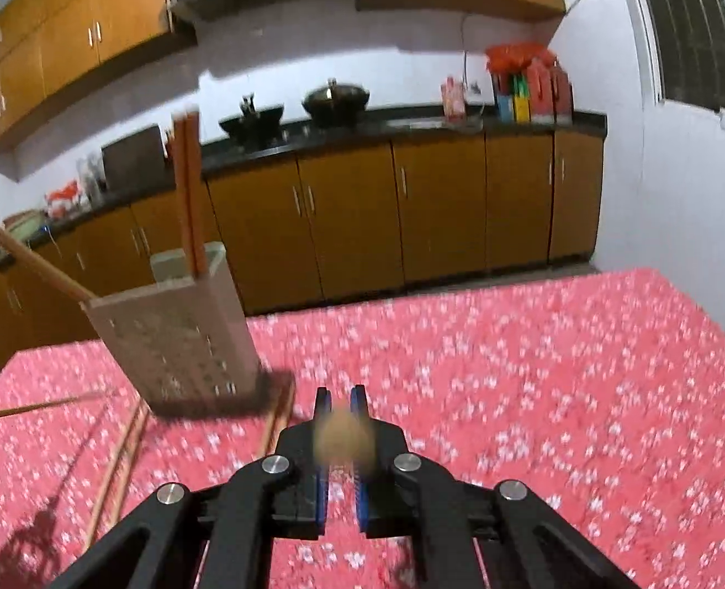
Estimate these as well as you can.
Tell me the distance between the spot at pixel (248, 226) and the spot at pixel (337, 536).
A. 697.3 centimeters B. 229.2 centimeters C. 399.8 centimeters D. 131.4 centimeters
D
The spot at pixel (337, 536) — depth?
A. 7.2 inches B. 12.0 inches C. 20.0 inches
A
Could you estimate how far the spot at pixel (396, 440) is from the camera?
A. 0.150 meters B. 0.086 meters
B
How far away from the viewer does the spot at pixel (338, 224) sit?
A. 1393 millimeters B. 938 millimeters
A
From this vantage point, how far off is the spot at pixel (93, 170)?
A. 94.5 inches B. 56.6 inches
B
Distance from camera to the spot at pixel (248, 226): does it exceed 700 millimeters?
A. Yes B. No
A
